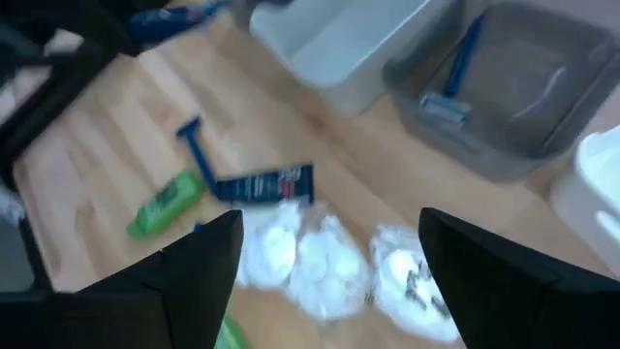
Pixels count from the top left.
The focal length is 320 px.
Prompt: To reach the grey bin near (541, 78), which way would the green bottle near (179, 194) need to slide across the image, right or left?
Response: right

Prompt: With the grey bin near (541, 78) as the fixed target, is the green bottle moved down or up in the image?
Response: up

